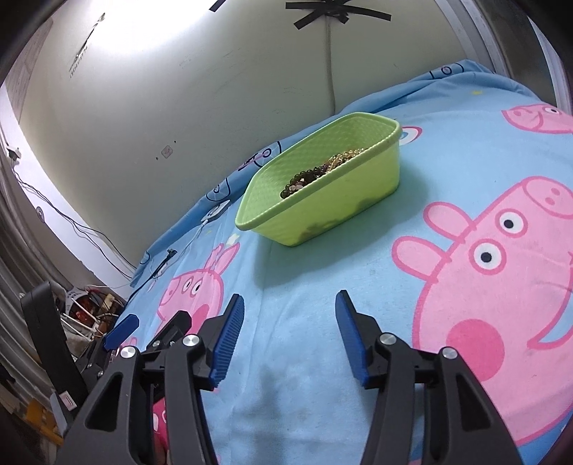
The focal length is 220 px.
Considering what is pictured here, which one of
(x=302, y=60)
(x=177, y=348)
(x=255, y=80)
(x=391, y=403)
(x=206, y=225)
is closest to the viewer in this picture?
(x=391, y=403)

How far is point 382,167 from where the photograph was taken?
0.151 metres

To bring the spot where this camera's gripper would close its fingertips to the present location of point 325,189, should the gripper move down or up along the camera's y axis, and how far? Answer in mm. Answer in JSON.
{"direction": "up", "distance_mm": 76}

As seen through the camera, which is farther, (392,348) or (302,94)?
(302,94)

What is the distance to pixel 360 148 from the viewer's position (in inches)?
10.29

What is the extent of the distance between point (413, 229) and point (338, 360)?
0.100 m

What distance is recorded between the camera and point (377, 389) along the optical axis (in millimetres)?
85

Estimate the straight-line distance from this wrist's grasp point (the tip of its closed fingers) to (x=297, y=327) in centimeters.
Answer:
2.6

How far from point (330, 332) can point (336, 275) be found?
0.043m

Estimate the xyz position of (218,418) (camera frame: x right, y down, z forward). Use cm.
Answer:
(-5.2, 13.0, 11.9)

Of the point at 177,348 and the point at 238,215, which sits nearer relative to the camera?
the point at 177,348

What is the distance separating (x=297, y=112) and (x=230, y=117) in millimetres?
141

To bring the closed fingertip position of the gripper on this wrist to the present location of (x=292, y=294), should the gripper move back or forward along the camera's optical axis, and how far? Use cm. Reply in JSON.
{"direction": "forward", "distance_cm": 3.9}

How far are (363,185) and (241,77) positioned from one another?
1.226 feet

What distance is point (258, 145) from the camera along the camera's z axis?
1.455 feet

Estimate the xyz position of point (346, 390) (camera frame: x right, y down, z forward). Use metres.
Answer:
(0.030, 0.077, 0.094)

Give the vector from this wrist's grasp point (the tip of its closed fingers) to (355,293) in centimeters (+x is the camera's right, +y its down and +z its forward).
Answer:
(4.2, -0.4, 0.4)

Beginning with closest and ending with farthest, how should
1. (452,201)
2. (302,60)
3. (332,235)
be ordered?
(452,201)
(332,235)
(302,60)

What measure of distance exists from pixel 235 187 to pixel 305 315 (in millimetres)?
398

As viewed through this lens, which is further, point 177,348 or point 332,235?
point 332,235

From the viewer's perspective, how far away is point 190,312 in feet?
0.837

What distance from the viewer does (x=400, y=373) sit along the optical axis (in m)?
0.057

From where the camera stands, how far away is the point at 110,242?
2.227 feet

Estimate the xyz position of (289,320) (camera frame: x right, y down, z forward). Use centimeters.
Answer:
(0.1, 5.5, 15.2)

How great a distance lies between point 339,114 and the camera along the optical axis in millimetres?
350

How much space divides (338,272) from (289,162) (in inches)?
7.97

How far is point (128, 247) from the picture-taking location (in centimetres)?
68.7
